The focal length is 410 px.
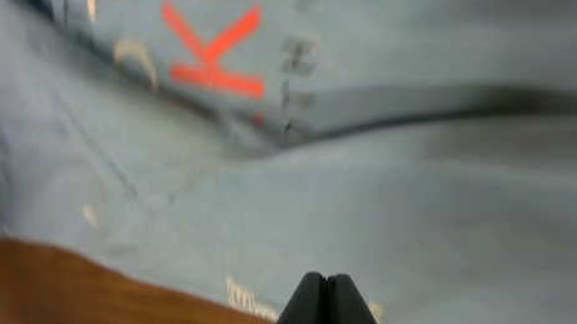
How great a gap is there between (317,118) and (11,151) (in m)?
0.255

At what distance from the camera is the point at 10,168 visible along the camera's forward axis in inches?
12.77

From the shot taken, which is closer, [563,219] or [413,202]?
[563,219]

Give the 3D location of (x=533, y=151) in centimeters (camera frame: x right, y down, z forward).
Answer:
(8.8, -0.3, 13.7)

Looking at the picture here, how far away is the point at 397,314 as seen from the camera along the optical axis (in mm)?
194

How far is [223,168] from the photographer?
8.43 inches

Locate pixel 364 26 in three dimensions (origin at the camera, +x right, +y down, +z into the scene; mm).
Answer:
(29, -52, 152)

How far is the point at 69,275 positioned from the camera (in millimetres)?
348

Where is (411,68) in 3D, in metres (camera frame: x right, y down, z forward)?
(0.046, -0.035, 0.148)

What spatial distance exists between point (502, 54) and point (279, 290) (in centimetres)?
16.5

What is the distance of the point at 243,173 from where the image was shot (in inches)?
8.22

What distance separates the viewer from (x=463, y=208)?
157 millimetres

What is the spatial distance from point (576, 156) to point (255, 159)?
0.134 m

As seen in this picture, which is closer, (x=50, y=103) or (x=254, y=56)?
(x=254, y=56)

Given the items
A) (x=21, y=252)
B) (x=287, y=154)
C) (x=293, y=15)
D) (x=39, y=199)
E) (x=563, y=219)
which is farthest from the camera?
(x=21, y=252)

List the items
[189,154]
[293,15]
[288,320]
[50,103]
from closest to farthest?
[288,320] < [293,15] < [189,154] < [50,103]

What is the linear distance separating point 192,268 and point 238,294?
35 millimetres

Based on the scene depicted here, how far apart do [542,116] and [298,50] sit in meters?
0.097

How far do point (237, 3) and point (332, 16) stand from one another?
45 mm

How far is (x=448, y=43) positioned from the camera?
0.455 feet

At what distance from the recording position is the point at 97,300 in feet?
1.116

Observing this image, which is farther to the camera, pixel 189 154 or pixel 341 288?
pixel 189 154

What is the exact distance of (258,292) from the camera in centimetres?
23.8
